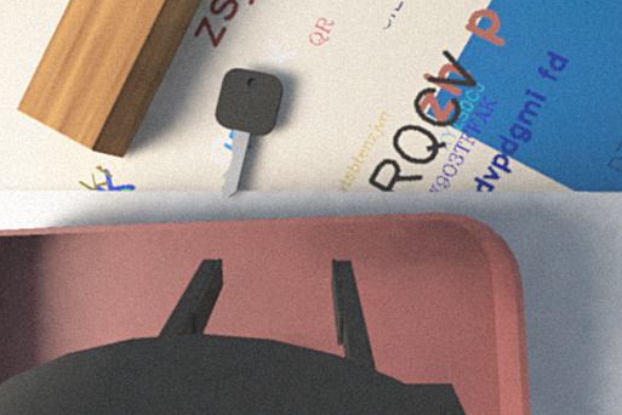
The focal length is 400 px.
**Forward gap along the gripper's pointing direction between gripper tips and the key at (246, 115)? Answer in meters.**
0.040 m.

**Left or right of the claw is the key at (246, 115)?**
Left.

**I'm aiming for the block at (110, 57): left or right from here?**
Left.

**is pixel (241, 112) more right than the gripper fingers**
No.

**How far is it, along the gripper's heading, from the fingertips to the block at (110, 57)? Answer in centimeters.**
3.7 cm.

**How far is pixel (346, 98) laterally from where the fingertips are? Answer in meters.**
0.025 m right.

